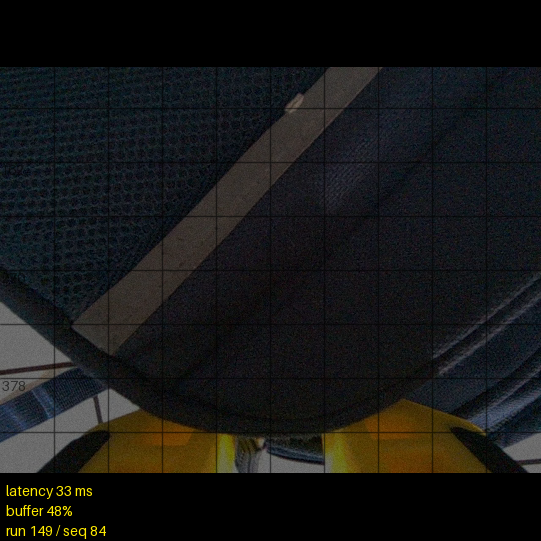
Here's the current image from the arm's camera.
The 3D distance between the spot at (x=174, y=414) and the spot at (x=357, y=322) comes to 4 centimetres.
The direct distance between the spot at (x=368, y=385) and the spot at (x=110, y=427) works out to 5 centimetres.
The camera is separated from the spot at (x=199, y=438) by 6 centimetres.
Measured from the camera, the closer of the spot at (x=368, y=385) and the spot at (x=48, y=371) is the spot at (x=368, y=385).
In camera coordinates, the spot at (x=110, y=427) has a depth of 7 centimetres.
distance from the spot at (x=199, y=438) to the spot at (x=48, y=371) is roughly 22 centimetres
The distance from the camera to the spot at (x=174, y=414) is 7 centimetres.
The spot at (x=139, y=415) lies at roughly 7 centimetres from the camera.
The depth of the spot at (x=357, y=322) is 7 centimetres.
